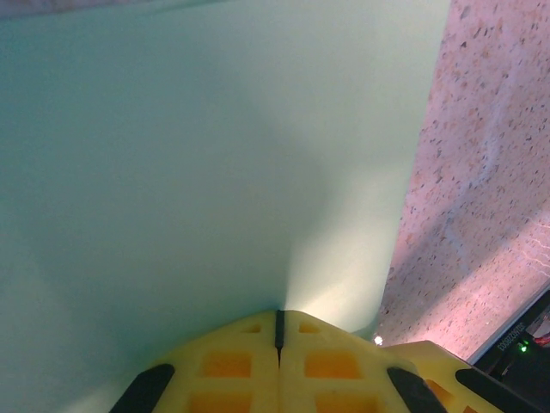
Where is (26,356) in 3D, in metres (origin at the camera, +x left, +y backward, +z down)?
(0.042, -0.057, 0.026)

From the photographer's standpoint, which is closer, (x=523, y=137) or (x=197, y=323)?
(x=197, y=323)

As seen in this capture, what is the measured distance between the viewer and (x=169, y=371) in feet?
0.20

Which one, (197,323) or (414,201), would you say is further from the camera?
(414,201)

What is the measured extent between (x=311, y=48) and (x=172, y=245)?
0.04m

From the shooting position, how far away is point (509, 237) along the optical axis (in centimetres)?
19.4

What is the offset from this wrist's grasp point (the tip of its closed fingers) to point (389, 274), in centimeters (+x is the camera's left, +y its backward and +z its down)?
(-4.1, -3.0, -0.9)

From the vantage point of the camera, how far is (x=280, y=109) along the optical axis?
0.06 m

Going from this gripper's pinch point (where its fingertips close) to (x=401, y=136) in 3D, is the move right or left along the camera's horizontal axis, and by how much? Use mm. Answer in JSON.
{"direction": "right", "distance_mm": 33}

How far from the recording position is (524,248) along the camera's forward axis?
0.23m

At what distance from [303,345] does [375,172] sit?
1.89 inches

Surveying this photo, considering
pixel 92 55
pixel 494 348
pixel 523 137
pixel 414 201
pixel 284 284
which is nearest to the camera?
pixel 92 55

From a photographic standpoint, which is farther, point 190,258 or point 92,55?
point 190,258

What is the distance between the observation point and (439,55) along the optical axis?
0.274 feet

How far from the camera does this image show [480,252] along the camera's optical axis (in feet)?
0.58

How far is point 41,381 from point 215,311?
34 mm

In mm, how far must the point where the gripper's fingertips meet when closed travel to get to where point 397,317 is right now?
78

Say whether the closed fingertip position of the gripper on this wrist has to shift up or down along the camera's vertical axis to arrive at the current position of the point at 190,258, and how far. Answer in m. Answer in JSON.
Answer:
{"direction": "up", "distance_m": 0.024}

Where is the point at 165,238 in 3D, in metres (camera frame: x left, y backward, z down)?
(0.020, -0.062, 0.006)

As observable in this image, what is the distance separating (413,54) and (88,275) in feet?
0.27

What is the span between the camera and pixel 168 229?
0.06 metres

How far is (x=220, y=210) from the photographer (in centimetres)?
6.6

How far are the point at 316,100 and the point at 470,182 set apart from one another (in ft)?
0.30

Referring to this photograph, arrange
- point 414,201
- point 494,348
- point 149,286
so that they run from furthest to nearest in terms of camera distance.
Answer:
point 494,348, point 414,201, point 149,286

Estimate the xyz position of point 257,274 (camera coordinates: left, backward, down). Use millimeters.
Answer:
(4, -81, 16)

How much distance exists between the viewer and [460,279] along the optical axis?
17.6 centimetres
